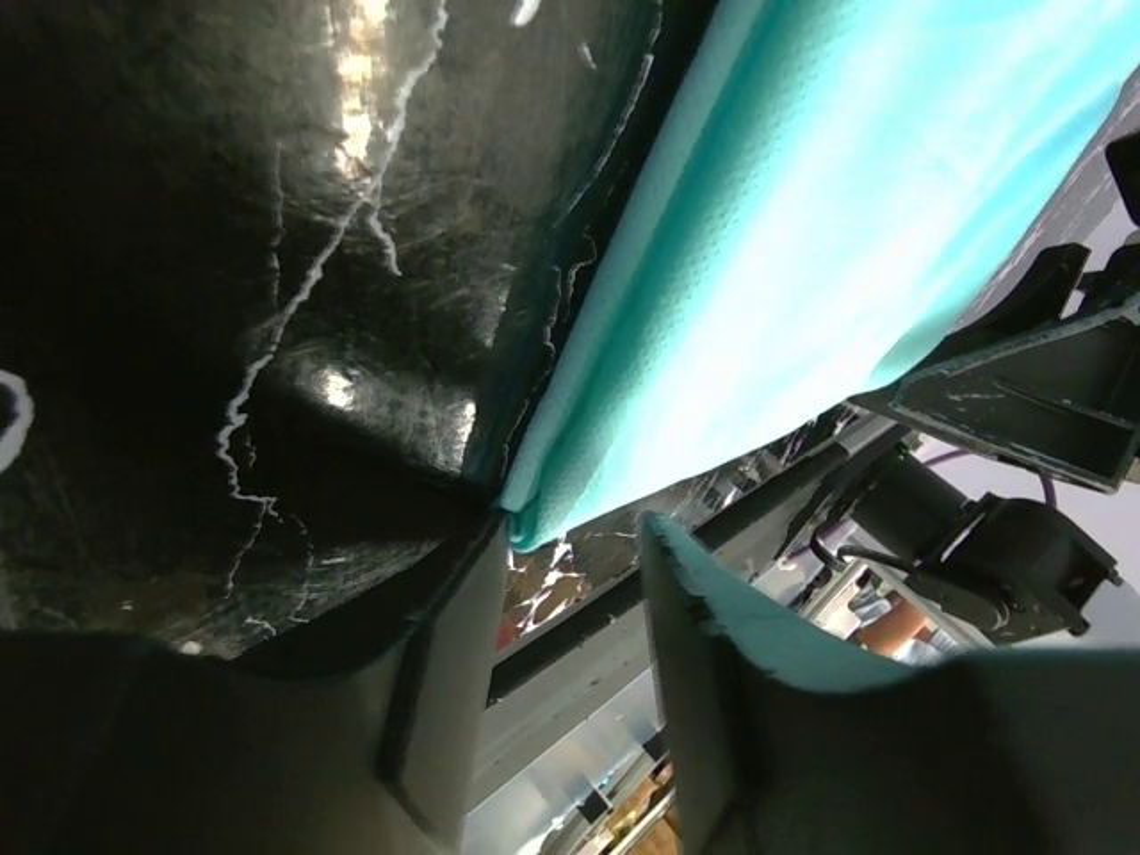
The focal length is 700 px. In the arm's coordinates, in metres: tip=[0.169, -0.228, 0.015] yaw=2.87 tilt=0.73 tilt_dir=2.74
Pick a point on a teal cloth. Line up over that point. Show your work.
Teal cloth: at (857, 155)
Spot straight below the gripper: (563, 524)
Gap right in the image ≈ 0.071 m
Gap up in the image ≈ 0.058 m
Image right, in the arm's axes = (cos(yaw), sin(yaw)) = (cos(2.87), sin(2.87)) = (-0.963, 0.268)
Image up, in the arm's axes = (-sin(yaw), cos(yaw)) = (-0.268, -0.963)
Move = gap right × image right + gap up × image up = 0.071 × (-0.963, 0.268) + 0.058 × (-0.268, -0.963) = (-0.084, -0.037) m
Goal = tip + move = (0.169, -0.228) + (-0.084, -0.037) = (0.085, -0.265) m
Length of the move = √((-0.084)² + (-0.037)²) = 0.092 m
Lined up before the move (within 0.02 m)? 0.092 ≥ 0.02, so no
